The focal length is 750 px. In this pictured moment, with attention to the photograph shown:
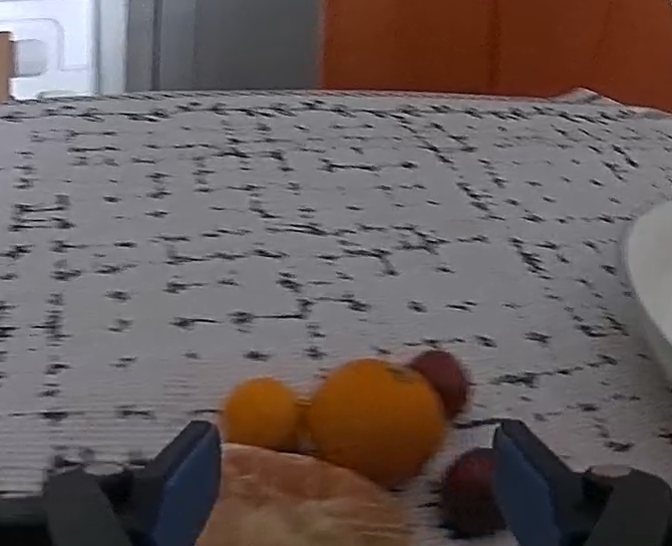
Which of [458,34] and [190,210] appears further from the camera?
[458,34]

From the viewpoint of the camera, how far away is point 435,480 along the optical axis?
21.6 cm

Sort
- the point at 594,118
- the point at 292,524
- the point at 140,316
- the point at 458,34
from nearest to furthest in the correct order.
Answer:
the point at 292,524, the point at 140,316, the point at 594,118, the point at 458,34

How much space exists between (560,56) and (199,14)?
1014 mm

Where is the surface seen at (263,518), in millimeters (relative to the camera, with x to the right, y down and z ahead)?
(-19, 62, 181)

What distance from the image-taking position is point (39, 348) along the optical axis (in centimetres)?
23.9

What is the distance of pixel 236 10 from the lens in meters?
1.60

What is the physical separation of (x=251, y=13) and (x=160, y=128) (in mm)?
1308

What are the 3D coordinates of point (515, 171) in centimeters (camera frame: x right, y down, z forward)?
(9.9, -5.6, 40.0)

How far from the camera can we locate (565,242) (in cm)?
34.4

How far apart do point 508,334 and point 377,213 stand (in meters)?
0.10

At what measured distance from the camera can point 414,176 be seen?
0.38 meters

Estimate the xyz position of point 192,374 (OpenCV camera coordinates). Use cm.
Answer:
(-4.7, 3.3, 23.8)

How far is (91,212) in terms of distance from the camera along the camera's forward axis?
0.32 meters

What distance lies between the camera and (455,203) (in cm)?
36.6

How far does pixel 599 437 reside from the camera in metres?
0.24

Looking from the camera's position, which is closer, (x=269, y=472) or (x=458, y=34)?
(x=269, y=472)

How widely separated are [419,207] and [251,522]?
208mm

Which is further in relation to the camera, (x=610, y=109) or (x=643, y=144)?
(x=610, y=109)

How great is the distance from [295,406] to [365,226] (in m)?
0.14

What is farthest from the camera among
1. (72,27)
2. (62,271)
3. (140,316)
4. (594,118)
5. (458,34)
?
(72,27)

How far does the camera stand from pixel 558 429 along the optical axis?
0.24m

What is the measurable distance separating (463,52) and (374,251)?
50.7 cm
